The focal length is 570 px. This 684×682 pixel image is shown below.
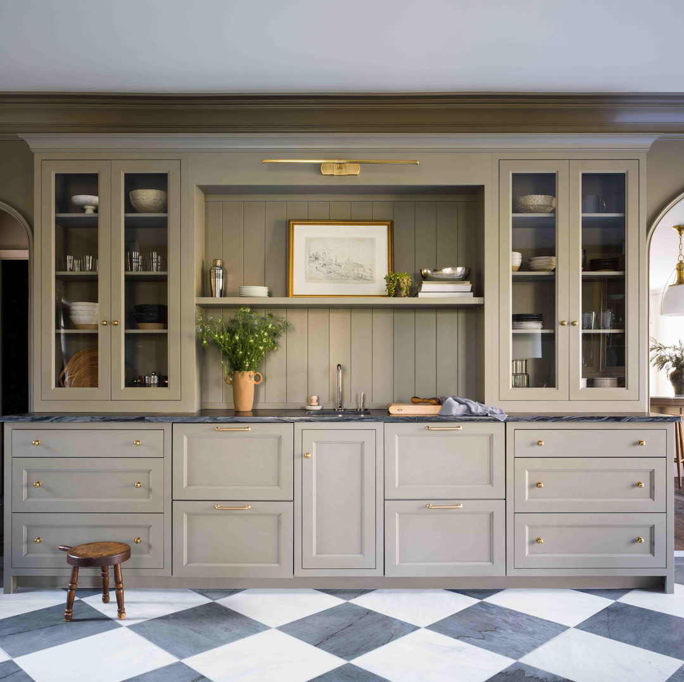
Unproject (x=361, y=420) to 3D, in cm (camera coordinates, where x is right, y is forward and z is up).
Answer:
(10, 290, -40)

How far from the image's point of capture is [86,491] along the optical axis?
288 cm

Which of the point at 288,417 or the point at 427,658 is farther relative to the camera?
the point at 288,417

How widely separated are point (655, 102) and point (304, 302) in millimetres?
2133

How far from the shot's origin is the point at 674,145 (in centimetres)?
329

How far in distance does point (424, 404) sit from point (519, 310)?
28.5 inches

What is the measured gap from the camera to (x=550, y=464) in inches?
113

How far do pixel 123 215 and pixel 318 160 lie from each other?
1.08m

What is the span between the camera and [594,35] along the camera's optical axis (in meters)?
2.46

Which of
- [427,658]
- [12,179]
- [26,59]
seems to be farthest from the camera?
[12,179]

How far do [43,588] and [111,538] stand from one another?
17.8 inches

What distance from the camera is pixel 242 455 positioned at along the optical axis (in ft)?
9.48

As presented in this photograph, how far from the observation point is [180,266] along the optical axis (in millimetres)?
3068

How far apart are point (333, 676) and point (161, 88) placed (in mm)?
2791

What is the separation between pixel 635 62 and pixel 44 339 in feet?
10.6

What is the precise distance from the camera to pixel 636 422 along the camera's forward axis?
9.45ft

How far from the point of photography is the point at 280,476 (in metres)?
2.88

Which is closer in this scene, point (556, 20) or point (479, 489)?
point (556, 20)

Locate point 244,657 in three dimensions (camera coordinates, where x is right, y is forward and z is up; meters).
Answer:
(-0.38, 2.25, -1.24)

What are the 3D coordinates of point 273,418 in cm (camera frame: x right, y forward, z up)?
(-34, 287, -39)

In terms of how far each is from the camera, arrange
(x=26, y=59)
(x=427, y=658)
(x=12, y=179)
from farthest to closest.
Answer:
(x=12, y=179) > (x=26, y=59) > (x=427, y=658)

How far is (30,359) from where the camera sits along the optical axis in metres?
3.04

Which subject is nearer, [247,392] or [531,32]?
[531,32]
